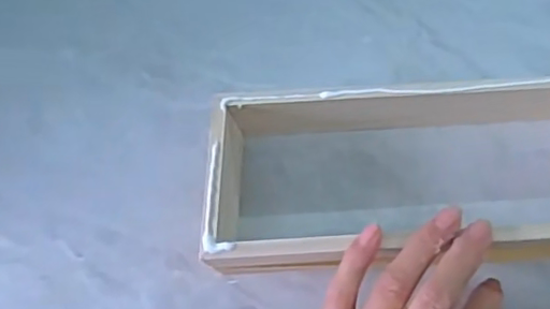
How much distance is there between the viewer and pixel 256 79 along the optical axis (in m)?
0.454

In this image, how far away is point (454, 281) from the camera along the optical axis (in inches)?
12.17

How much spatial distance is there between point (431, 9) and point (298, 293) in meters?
0.225

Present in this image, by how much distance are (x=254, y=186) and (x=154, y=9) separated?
16.3 cm

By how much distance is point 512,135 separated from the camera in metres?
0.406

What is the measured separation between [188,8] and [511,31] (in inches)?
9.71

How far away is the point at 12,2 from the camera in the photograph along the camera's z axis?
49.6cm

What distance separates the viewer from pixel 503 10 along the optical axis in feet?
1.435

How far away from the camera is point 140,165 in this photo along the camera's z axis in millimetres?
446

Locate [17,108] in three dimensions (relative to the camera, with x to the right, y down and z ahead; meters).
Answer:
(-0.174, -0.035, 0.473)

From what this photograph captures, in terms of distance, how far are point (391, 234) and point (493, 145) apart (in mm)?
94

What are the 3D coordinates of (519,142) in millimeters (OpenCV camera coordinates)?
(169, -7, 403)

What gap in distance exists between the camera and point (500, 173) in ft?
1.304

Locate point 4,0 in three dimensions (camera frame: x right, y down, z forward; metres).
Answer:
(-0.197, -0.118, 0.498)

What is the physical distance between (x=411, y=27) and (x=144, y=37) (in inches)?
7.83

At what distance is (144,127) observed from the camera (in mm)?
455

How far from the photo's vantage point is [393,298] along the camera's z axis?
1.050 feet

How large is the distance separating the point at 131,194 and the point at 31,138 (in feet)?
0.271
